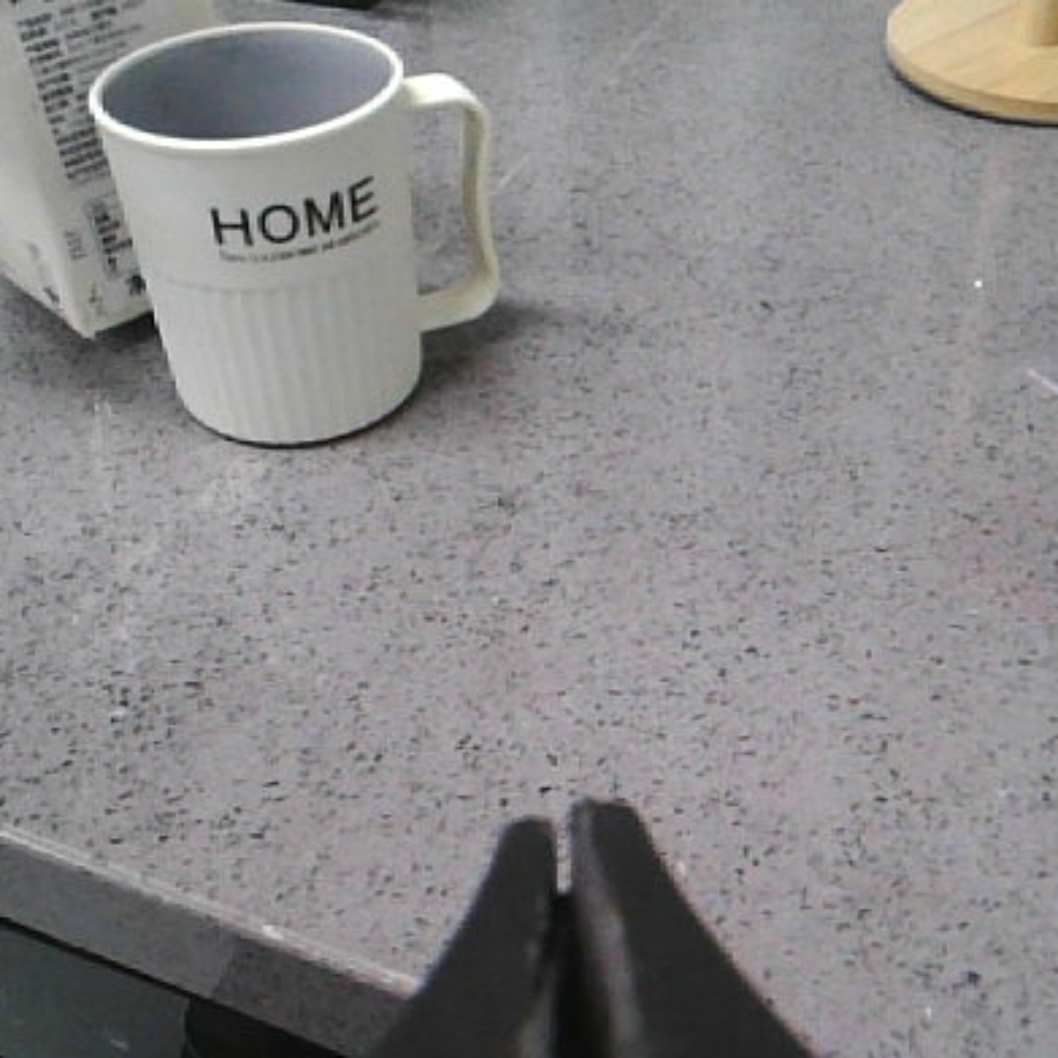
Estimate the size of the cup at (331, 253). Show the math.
True size: about 11.6 cm
Opposite edges: (262, 24), (381, 415)
Size in pixels = sqrt((381 - 262)^2 + (415 - 24)^2) = 409 px
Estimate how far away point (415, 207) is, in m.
0.507
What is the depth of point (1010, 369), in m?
0.421
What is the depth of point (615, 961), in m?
0.087
